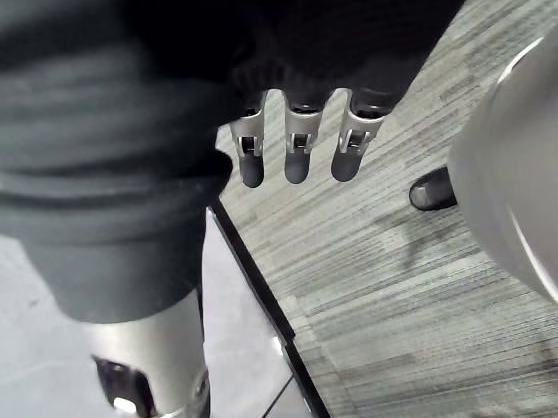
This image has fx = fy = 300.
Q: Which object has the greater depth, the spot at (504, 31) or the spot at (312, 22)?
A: the spot at (504, 31)
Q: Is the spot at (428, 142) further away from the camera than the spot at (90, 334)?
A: yes
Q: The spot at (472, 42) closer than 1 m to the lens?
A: yes
